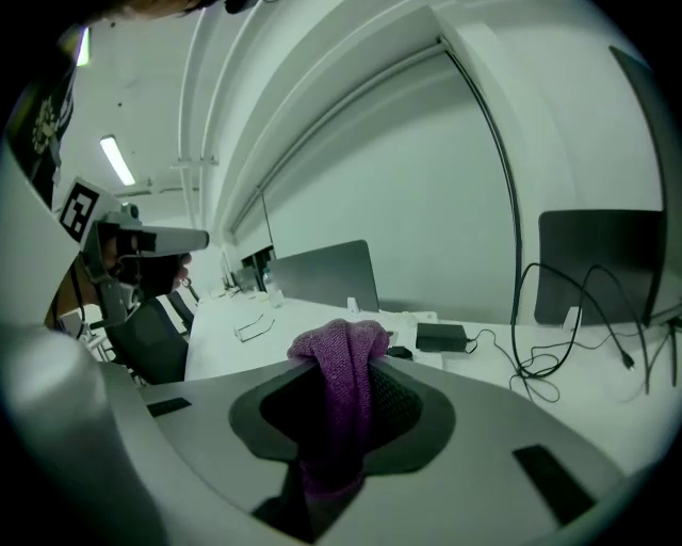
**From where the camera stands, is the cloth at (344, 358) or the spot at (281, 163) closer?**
the cloth at (344, 358)

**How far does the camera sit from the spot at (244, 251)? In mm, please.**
2322 mm

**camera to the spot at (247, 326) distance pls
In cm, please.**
62 cm

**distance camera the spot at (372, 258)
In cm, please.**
79 cm

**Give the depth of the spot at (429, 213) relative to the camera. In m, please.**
0.56 m

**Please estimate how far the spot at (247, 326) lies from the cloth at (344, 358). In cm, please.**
70 cm

